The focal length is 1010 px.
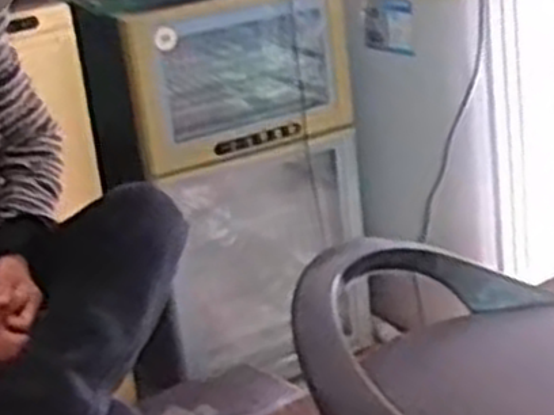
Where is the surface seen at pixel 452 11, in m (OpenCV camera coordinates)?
(0.331, -0.369, 1.865)

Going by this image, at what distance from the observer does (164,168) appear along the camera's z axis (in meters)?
1.84

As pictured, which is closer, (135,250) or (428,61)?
(135,250)

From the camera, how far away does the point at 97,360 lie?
1.13m

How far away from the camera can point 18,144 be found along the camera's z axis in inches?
51.63

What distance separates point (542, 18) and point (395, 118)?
358 millimetres

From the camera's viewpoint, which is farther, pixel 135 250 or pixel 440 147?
pixel 440 147

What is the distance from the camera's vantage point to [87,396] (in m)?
1.13

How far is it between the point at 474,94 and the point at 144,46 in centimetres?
63.5

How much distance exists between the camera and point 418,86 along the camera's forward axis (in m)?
1.98

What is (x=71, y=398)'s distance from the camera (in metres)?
1.12

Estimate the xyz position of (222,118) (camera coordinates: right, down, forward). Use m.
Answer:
(-0.114, -0.186, 2.097)

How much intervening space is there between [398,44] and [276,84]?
317 mm

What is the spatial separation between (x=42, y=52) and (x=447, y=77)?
2.497 ft

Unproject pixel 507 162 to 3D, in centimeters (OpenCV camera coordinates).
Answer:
(46.5, -9.2, 201.7)

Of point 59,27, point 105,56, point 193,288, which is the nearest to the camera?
point 59,27

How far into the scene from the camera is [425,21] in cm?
192.2

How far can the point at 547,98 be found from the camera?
2067 mm

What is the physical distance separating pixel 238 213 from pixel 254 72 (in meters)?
0.57

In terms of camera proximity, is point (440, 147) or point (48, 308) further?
point (440, 147)

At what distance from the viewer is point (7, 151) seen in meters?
1.30

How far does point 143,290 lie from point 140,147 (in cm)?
68.4

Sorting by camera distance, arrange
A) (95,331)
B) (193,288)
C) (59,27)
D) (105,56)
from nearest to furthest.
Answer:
(95,331)
(59,27)
(105,56)
(193,288)
